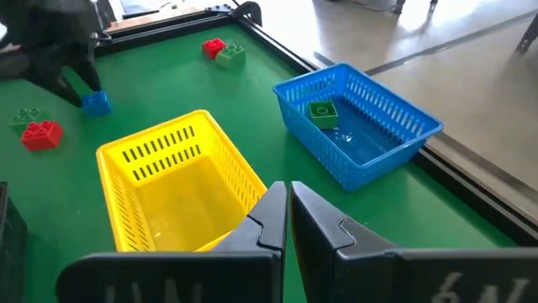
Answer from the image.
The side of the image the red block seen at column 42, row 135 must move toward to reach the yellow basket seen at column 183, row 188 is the right.
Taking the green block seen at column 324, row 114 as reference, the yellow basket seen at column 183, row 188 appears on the left side in the photo.
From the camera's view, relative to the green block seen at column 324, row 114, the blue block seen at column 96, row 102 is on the left.
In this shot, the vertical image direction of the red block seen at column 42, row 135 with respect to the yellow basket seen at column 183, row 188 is up.
